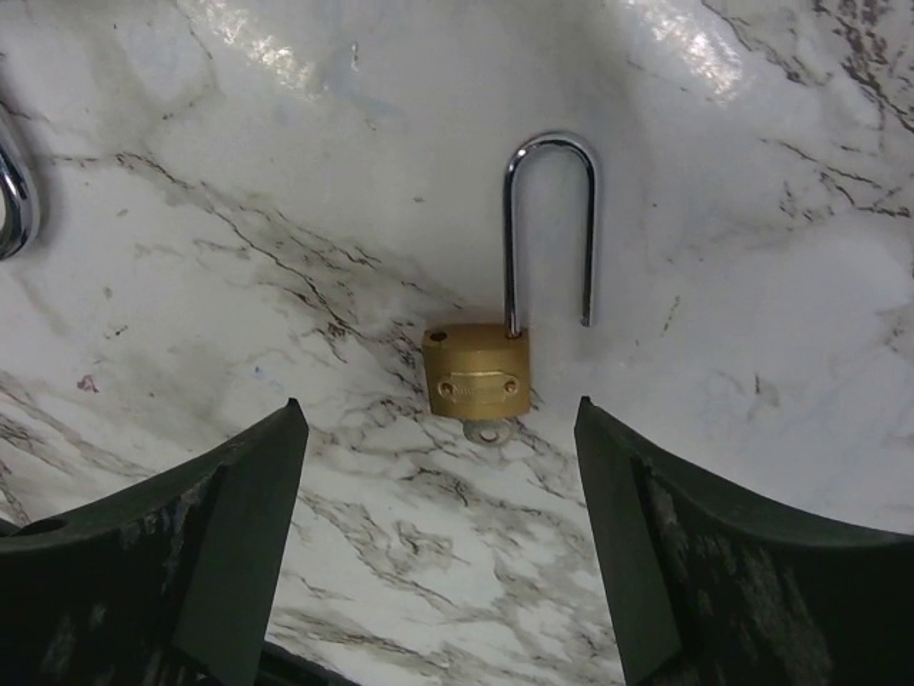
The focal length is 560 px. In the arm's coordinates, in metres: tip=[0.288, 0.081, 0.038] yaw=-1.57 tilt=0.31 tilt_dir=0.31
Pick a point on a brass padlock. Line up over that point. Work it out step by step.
Brass padlock: at (477, 363)
Where the gripper would land: (443, 390)
Offset right in the picture ≈ 0.010 m
Offset up in the picture ≈ 0.009 m
Picture right, in the arm's axes = (cos(yaw), sin(yaw)) = (cos(-1.57), sin(-1.57)) = (0.001, -1.000)
Picture up, in the arm's axes = (-sin(yaw), cos(yaw)) = (1.000, 0.001)
Move = offset right × picture right + offset up × picture up = 0.010 × (0.001, -1.000) + 0.009 × (1.000, 0.001) = (0.009, -0.010) m
Goal = tip + move = (0.288, 0.081) + (0.009, -0.010) = (0.297, 0.071) m
Length of the move = √(0.009² + (-0.010)²) = 0.013 m
Lined up before moving (within 0.02 m)? 0.013 < 0.02, so yes
